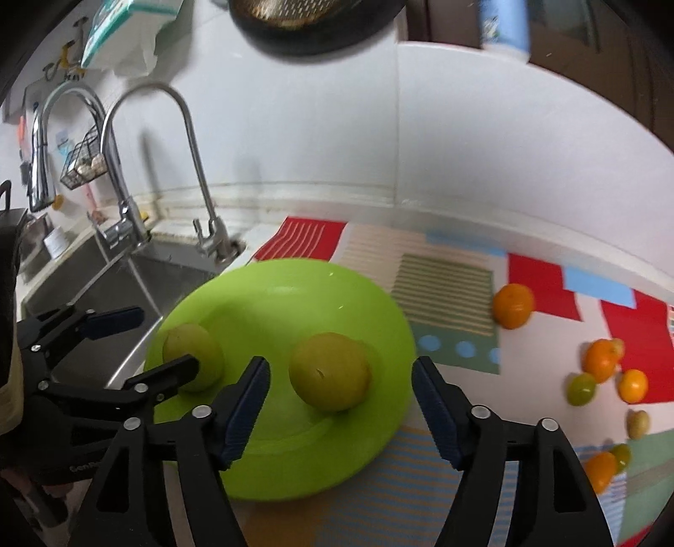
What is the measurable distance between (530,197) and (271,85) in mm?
350

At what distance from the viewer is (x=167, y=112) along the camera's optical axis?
1.001 ft

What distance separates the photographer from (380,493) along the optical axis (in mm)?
118

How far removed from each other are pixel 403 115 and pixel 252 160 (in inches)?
8.81

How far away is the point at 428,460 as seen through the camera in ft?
0.431

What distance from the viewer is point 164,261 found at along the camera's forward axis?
0.364 meters

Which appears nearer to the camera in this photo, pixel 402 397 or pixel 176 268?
pixel 402 397

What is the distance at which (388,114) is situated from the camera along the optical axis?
0.240 m

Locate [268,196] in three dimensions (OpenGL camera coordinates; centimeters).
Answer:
(-10.8, 13.8, -35.7)

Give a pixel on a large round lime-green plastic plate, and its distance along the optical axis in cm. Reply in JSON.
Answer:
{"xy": [270, 295], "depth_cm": 24.3}

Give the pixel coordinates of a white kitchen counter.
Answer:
(270, 232)

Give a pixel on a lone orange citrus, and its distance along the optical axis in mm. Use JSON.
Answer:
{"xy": [513, 305], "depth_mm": 187}

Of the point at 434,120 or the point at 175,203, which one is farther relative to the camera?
the point at 175,203

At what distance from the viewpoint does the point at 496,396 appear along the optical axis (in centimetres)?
15.8

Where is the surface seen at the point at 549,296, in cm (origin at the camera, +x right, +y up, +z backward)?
(23.5, -0.8, -22.3)

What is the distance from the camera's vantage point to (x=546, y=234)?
0.805ft

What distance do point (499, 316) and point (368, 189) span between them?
21.7 centimetres

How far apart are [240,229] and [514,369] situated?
39.5cm

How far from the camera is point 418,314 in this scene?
8.86 inches
